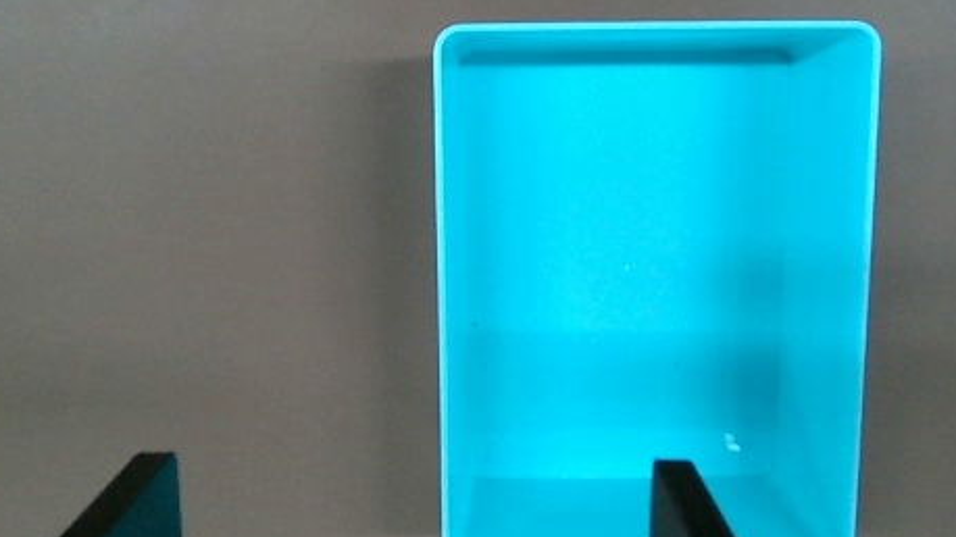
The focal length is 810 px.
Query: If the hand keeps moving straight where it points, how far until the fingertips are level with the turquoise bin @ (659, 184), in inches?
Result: 15.0 in in the pointing direction.
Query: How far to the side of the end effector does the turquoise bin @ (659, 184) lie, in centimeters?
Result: 13.7 cm right, more or less.
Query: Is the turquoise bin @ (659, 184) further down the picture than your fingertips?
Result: No.
